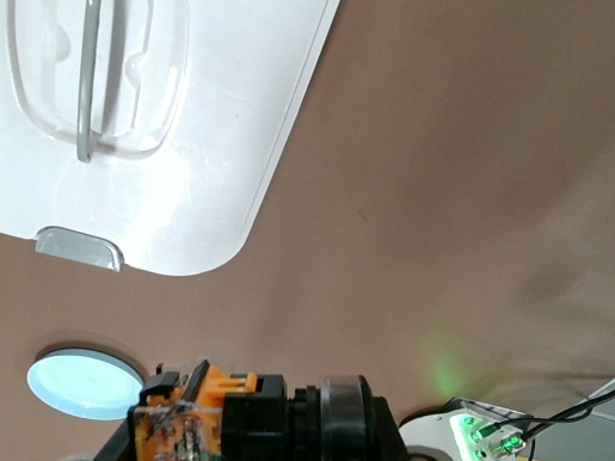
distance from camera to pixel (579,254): 567 millimeters
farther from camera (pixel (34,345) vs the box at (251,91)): Pixel (34,345)
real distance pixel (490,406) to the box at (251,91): 711 millimeters
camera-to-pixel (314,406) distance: 128 millimeters
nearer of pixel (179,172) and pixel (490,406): Pixel (179,172)
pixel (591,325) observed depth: 648 millimeters
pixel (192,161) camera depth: 305 millimeters
